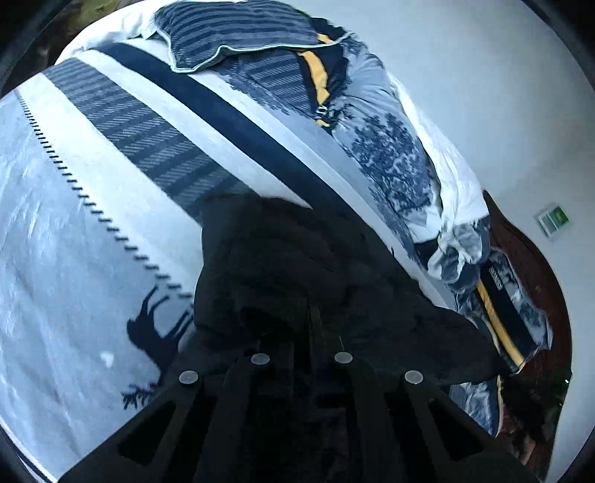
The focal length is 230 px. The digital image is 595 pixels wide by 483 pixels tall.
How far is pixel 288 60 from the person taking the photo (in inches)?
17.12

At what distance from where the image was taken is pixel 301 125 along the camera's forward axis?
501 millimetres

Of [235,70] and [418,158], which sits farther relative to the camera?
[418,158]

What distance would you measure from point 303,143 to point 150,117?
324 millimetres

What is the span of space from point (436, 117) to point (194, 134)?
1662 millimetres

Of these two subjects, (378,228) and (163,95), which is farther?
(378,228)

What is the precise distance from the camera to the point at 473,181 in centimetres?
70.1

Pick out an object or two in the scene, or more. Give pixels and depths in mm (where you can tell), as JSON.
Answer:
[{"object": "yellow band", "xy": [316, 74]}, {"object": "bed", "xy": [93, 230]}, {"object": "striped pillow", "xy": [238, 33]}, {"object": "deer silhouette", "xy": [148, 327], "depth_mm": 139}, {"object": "dark quilted jacket", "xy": [297, 260]}]

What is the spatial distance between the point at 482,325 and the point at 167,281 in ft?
3.848

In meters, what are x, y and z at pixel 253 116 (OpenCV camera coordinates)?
(-0.085, -0.274, 0.385)

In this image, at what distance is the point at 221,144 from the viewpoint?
0.290 meters

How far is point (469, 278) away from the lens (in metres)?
0.672

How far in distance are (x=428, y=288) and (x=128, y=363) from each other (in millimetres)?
676

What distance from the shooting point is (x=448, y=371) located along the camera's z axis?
16.9 cm

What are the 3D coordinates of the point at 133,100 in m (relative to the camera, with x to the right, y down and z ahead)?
(-0.240, -0.226, 0.211)

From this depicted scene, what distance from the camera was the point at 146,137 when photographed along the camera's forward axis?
8.15 inches

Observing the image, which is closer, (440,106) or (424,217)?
(424,217)

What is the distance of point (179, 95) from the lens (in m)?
0.279
